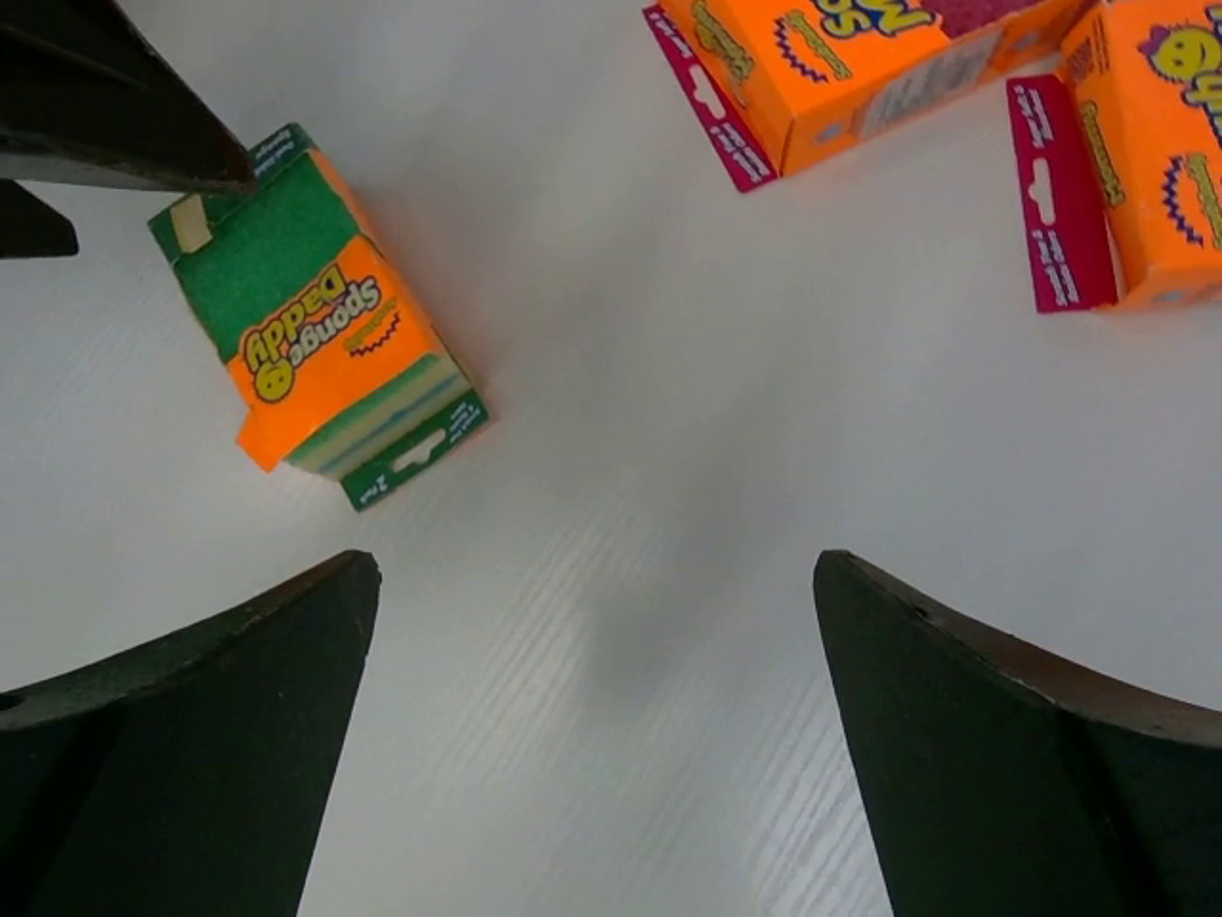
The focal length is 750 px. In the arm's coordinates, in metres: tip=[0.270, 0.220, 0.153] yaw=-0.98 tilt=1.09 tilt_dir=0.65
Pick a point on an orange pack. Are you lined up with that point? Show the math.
Orange pack: pixel (1142, 62)
Spot straight below the gripper: (640, 596)
Offset right in the picture ~ 0.175 m
Offset up in the picture ~ 0.176 m
Picture right, in the arm's axes = (cos(yaw), sin(yaw)) = (cos(-0.98), sin(-0.98)) = (0.557, -0.830)
Picture up, in the arm's axes = (-sin(yaw), cos(yaw)) = (0.830, 0.557)
Move = offset right * picture right + offset up * picture up = 0.175 * (0.557, -0.830) + 0.176 * (0.830, 0.557) = (0.244, -0.047) m
Target = tip + move = (0.270, 0.220) + (0.244, -0.047) = (0.514, 0.173) m
Distance to move = sqrt(0.244**2 + (-0.047)**2) = 0.248 m
Lined up (within 0.02 m)? 0.248 >= 0.02, so no
